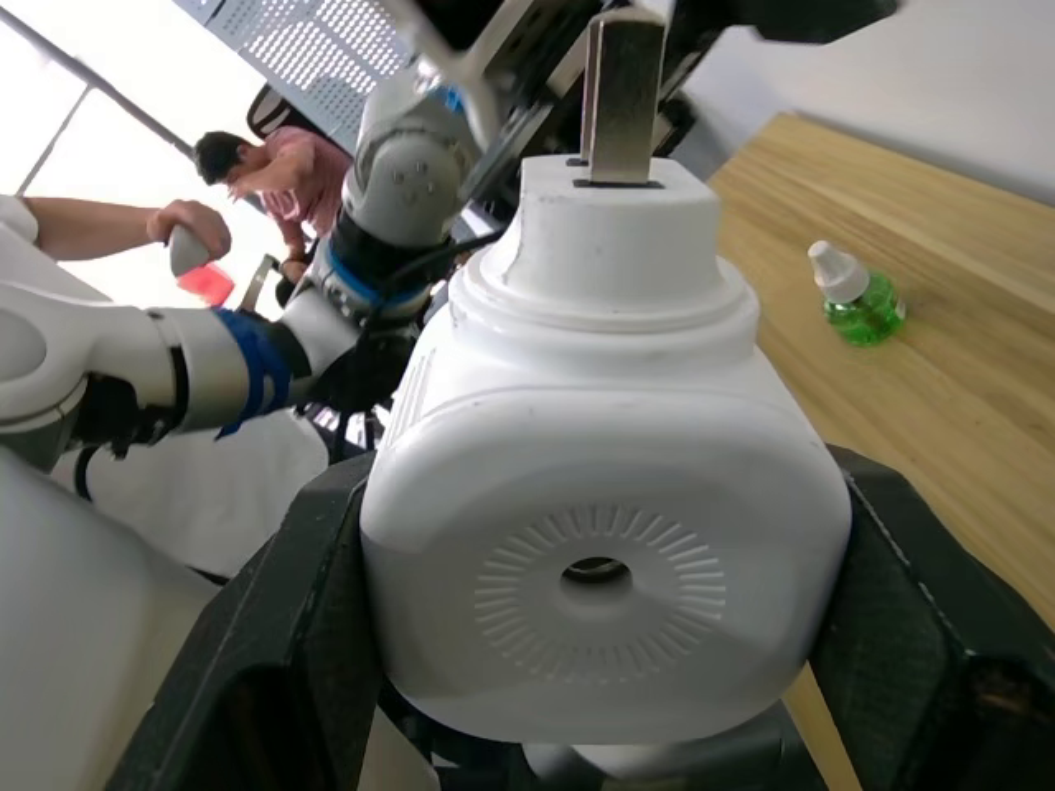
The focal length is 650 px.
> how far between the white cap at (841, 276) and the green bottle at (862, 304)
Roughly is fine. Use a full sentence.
The direct distance between the white cap at (841, 276) and the green bottle at (862, 304) works out to 1 inch.
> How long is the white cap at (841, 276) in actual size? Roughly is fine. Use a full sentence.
The overall length of the white cap at (841, 276) works out to 2 inches.
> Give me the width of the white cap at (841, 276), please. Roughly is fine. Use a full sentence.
Edge to edge, the white cap at (841, 276) spans 1 inch.
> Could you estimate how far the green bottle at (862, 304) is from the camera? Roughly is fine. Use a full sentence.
The estimated depth of the green bottle at (862, 304) from the camera is 16 inches.
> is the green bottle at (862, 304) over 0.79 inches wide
yep
